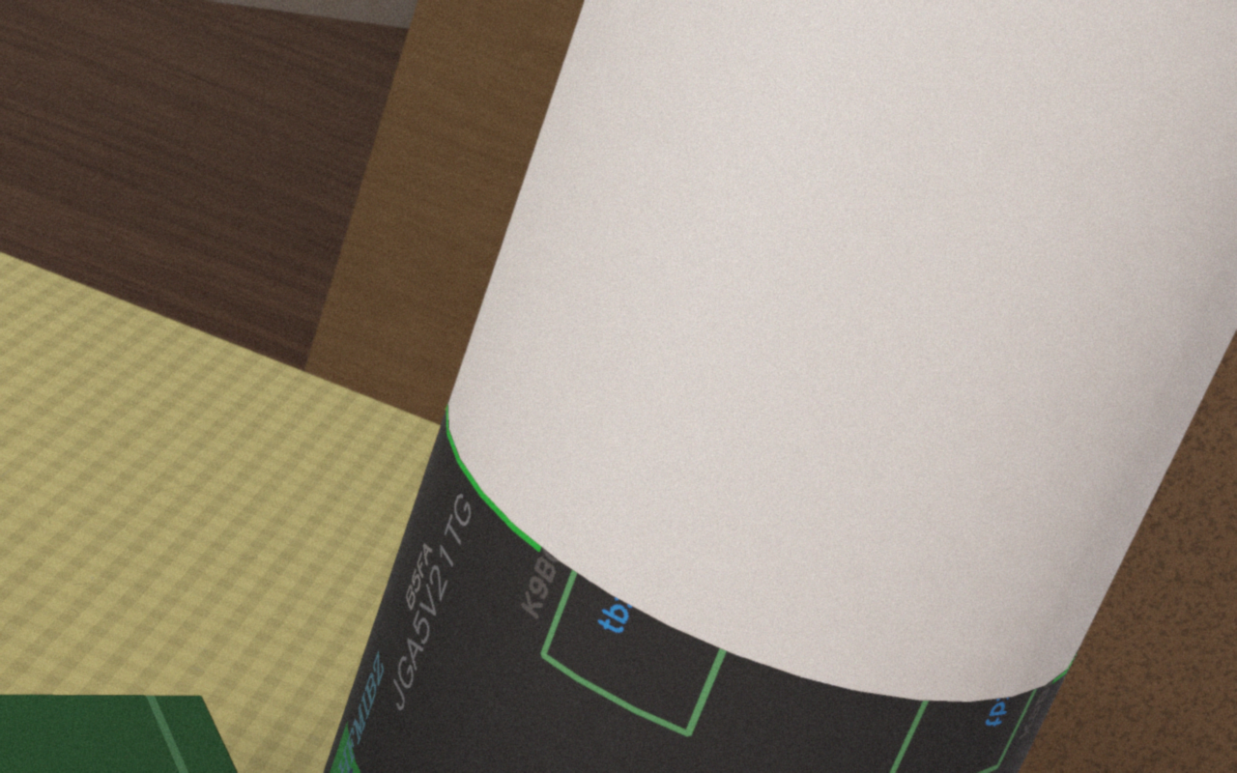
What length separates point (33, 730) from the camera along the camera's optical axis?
288 mm

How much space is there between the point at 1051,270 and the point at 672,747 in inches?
2.74

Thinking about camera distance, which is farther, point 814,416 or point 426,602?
point 426,602

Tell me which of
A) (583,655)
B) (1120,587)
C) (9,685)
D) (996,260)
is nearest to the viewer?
(996,260)

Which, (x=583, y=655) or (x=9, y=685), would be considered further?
(x=9, y=685)

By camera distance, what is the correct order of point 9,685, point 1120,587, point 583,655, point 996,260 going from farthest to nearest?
point 1120,587 → point 9,685 → point 583,655 → point 996,260

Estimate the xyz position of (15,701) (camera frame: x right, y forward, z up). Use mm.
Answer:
(-87, 293, -46)

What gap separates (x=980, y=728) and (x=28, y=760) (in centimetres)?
13.2

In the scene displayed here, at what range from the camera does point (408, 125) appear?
71.49 inches

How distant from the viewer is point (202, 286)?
2573mm

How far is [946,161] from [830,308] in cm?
2.0

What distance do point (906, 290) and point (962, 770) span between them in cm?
6.5

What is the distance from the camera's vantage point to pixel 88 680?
45.0cm

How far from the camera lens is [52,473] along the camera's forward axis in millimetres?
526

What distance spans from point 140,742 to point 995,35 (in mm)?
167

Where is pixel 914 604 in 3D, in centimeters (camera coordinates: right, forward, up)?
(3.3, 22.5, -2.4)

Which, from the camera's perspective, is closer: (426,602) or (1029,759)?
(426,602)

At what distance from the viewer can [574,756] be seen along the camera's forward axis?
236mm

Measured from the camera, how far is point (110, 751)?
11.41 inches

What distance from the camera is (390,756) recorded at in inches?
10.07

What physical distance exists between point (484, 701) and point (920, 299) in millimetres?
74

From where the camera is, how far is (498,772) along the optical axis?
242 millimetres

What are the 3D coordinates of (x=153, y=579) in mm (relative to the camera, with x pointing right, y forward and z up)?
(-114, 496, -47)
